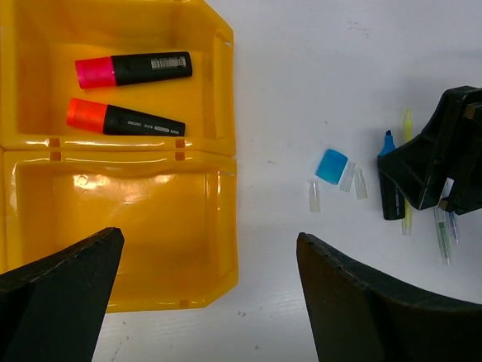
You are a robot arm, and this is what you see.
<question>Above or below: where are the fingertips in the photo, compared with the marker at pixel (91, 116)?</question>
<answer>below</answer>
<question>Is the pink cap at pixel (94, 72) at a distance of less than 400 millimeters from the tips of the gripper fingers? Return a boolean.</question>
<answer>true</answer>
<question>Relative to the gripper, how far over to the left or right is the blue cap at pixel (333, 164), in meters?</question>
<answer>right 0.126 meters</answer>
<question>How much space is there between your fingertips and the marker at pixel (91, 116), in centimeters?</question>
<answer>about 19.8 centimeters</answer>
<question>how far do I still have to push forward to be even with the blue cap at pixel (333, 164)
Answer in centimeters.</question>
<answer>about 17.1 centimeters</answer>
